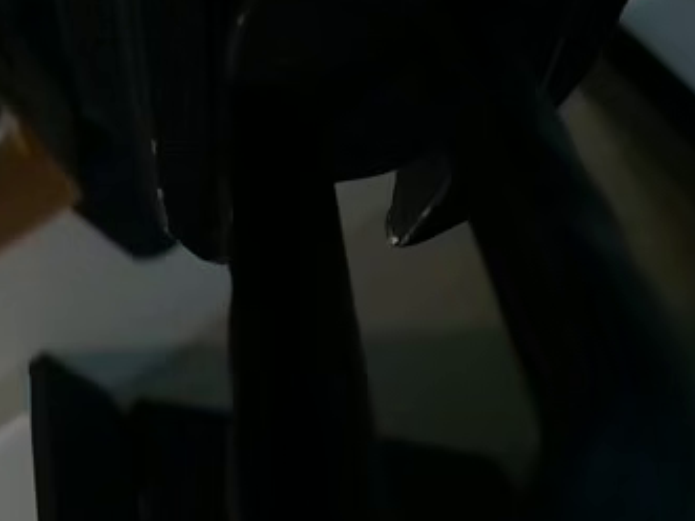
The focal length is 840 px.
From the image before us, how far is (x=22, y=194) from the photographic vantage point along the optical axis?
724 mm

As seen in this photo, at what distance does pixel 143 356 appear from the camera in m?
1.052

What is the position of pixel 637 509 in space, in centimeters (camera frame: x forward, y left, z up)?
(5.7, -2.0, -1.7)

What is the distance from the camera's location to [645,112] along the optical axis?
83.7cm

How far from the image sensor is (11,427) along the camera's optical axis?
3.124 ft

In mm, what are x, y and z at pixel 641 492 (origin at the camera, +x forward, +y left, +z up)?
(58, -20, -16)

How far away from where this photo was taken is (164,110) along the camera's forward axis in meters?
0.067

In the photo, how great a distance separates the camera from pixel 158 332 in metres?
1.031

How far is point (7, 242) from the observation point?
2.303 feet

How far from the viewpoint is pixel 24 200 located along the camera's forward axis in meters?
0.719

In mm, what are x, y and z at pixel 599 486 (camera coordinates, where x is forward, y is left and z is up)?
(58, -17, -16)

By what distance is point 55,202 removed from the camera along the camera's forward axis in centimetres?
70.1
